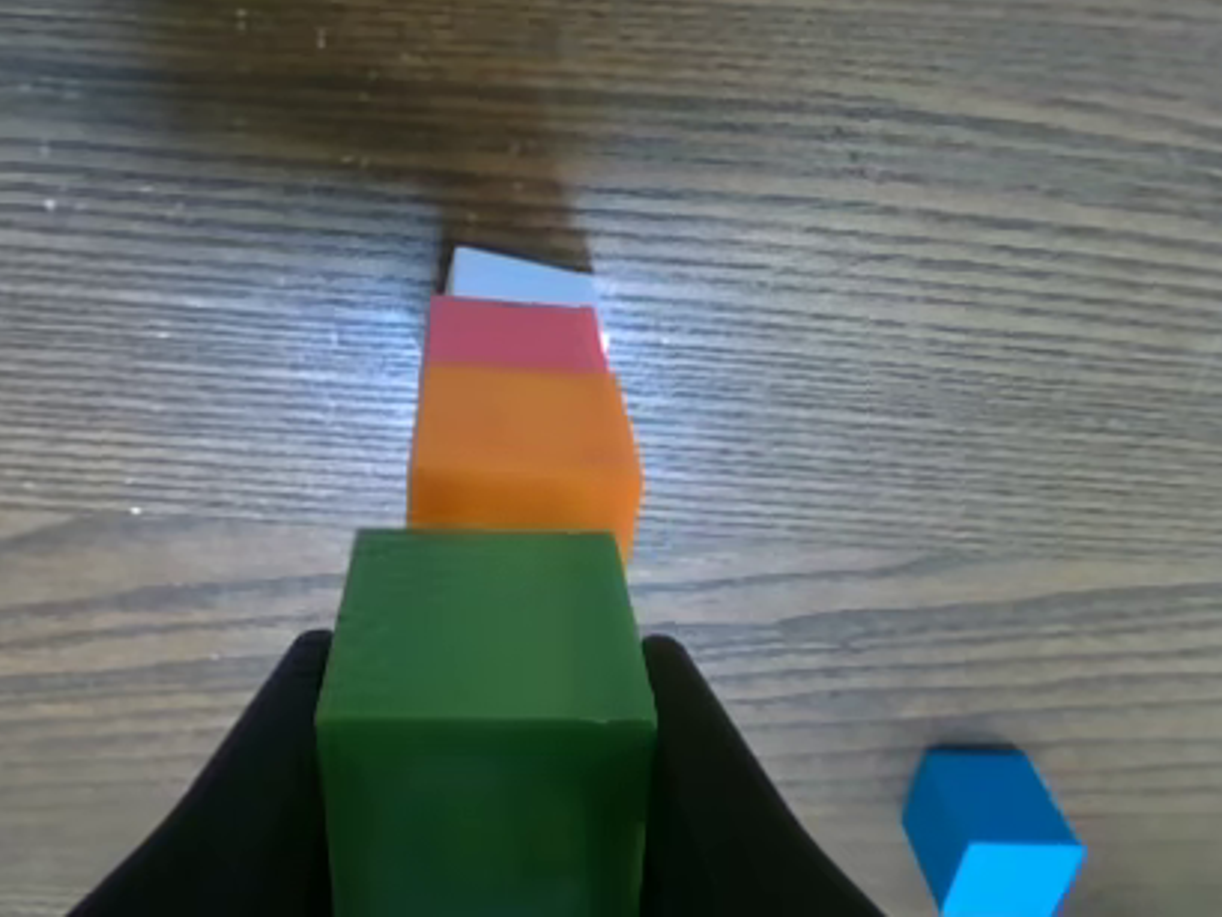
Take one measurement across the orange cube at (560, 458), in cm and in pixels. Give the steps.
True size ≈ 2.6 cm
Edges: (417, 438), (641, 470)
Apparent size = √((641 - 417)² + (470 - 438)²) = 226 px
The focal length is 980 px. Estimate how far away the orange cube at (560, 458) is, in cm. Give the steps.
Depth = focal length × true size / apparent size = 980 × 2.6 / 226 = 11.3 cm
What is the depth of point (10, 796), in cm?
24.0
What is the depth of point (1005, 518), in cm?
20.2
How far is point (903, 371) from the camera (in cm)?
18.6
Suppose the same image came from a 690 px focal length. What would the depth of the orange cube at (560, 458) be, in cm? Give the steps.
Depth = focal length × true size / apparent size = 690 × 2.6 / 226 = 7.9 cm
